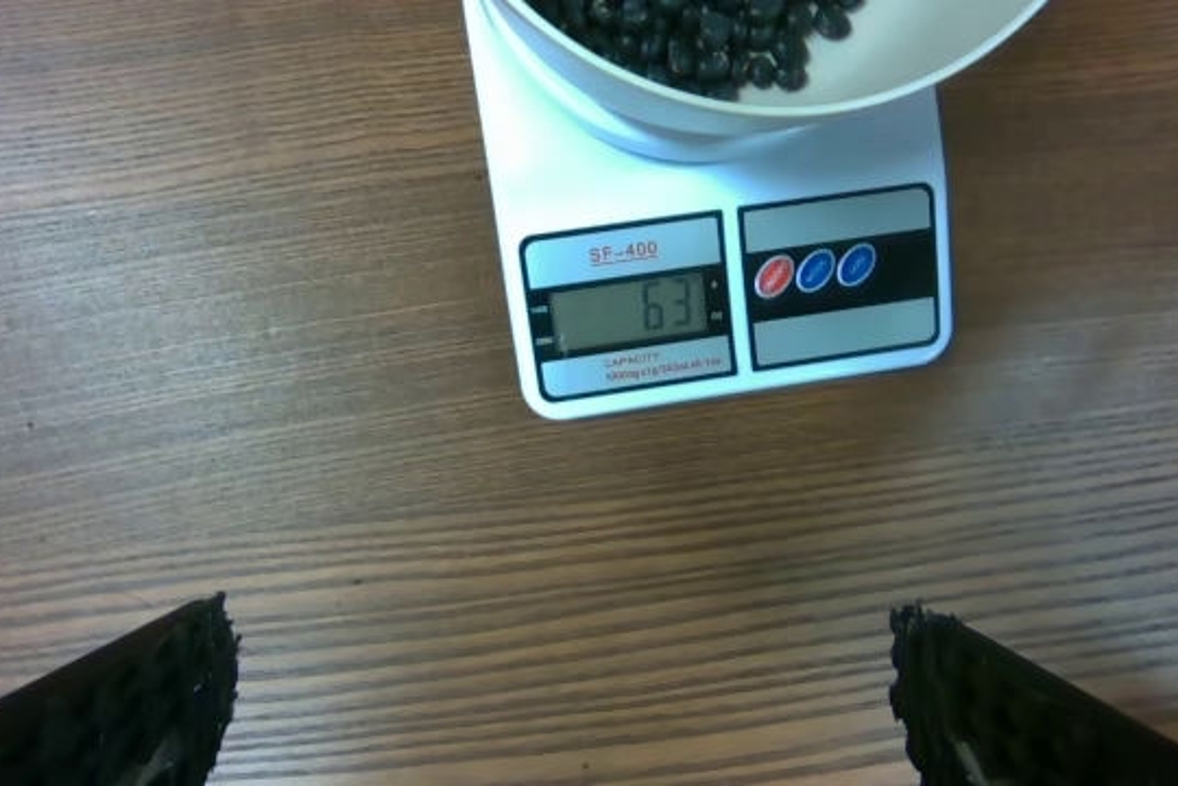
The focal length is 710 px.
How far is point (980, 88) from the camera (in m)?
0.260
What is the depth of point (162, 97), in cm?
24.4
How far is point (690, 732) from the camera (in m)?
0.268
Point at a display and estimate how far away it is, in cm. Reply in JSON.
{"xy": [648, 308], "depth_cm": 23.8}
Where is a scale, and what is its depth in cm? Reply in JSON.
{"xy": [736, 271], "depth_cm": 23.8}
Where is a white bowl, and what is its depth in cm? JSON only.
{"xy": [919, 40], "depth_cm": 18.8}
